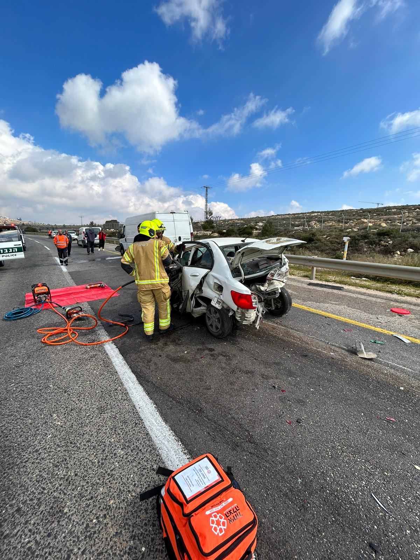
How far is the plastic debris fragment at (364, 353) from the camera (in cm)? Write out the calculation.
Edge pixels: (356, 342), (375, 358)
True size ≈ 35.3 cm
Size in pixels = √((375 - 356)² + (358 - 342)²) = 25 px
Focal length ≈ 240 px
Distance from the camera = focal length · true size / size in pixels = 240 · 35.3 / 25 = 338.9 cm
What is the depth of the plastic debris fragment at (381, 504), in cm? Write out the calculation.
Edge pixels: (371, 493), (389, 513)
True size ≈ 18.0 cm
Size in pixels = √((389 - 371)² + (513 - 493)²) = 27 px
Distance from the camera = focal length · true size / size in pixels = 240 · 18.0 / 27 = 160.0 cm
